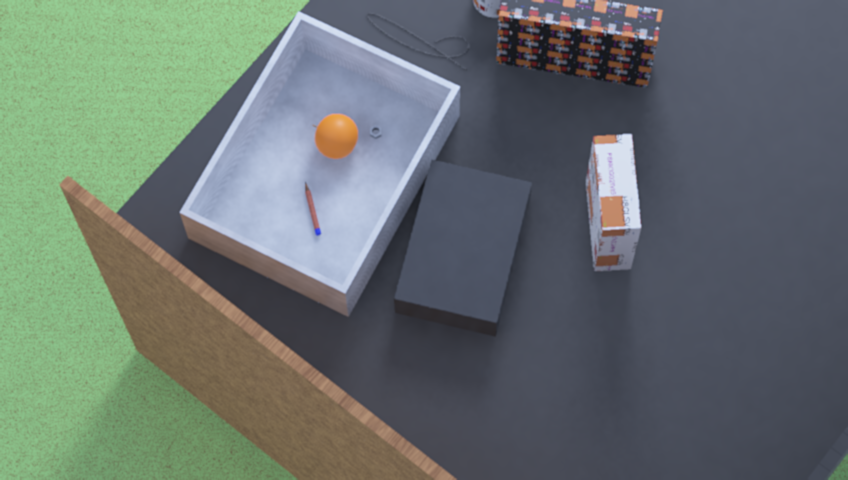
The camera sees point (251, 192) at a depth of 3.5 m.
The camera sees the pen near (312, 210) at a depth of 3.5 m.
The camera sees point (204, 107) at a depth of 4.2 m.
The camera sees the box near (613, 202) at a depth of 3.3 m.
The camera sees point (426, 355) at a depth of 3.4 m.
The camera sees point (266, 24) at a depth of 4.3 m.
